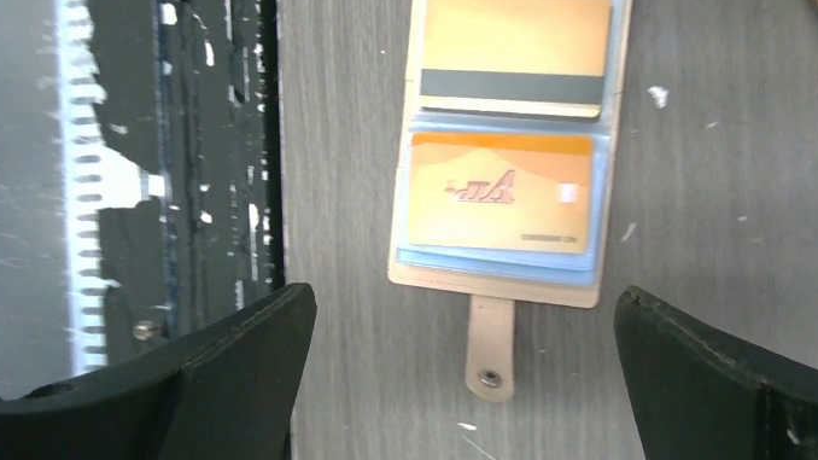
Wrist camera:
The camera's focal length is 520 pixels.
Distance of the orange card near <500, 185> from the lens?
a) 24 cm b) 12 cm
Answer: a)
In the real world, how long is the orange card near <500, 185>?
a) 9 cm b) 14 cm
Answer: a)
The orange card near <500, 185>: how wide?
a) 21 cm b) 5 cm c) 11 cm
Answer: b)
